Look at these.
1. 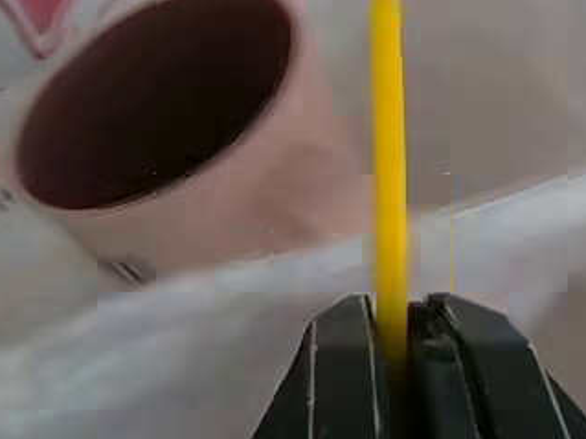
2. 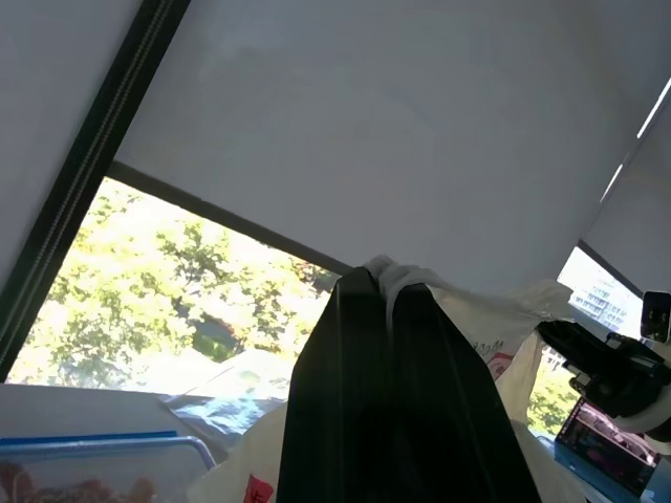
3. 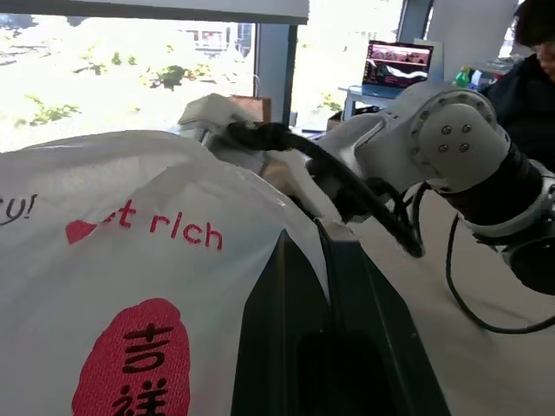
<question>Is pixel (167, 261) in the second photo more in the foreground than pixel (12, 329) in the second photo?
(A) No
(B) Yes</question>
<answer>(A)</answer>
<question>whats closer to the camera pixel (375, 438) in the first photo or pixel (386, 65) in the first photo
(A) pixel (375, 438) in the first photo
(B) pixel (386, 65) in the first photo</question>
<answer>(A)</answer>
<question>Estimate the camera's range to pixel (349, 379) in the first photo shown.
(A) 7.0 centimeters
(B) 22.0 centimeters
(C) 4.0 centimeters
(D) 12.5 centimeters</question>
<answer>(A)</answer>
